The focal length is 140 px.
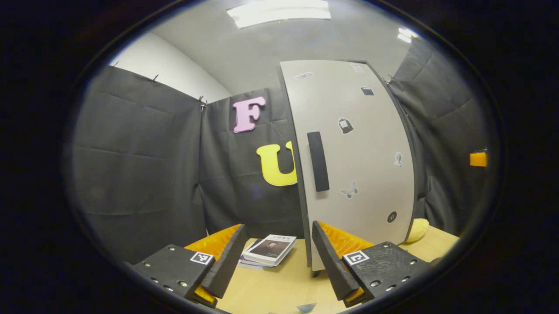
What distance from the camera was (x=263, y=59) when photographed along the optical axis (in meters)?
1.646

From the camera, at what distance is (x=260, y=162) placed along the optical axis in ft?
3.083

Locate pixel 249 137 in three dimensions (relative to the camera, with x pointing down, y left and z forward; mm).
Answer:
(-178, 212, 995)

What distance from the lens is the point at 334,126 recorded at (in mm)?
368

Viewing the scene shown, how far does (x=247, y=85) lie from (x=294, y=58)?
108.5 centimetres

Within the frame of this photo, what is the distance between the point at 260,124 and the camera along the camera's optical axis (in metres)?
1.007

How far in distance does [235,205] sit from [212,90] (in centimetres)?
199.4

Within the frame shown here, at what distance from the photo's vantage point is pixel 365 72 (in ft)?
1.241

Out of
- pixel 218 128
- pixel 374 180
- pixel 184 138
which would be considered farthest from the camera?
pixel 218 128

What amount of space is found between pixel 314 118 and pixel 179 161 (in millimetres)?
916

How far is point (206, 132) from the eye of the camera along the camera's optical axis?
102.9 cm

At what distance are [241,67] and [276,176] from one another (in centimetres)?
210.9

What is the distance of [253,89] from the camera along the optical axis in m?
2.470

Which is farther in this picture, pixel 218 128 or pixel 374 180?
pixel 218 128

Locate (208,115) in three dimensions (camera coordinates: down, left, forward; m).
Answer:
(-0.446, 0.629, 1.087)

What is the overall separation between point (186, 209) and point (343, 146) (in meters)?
0.988

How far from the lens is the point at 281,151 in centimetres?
92.6

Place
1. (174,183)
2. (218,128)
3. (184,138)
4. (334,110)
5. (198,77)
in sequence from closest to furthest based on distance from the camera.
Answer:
(334,110), (174,183), (184,138), (218,128), (198,77)

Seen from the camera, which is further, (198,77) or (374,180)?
(198,77)

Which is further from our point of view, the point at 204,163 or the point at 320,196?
the point at 204,163

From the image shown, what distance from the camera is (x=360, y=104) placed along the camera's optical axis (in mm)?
366

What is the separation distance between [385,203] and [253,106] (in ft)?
3.604

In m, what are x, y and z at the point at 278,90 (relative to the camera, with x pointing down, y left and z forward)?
(-0.656, 0.001, 1.056)
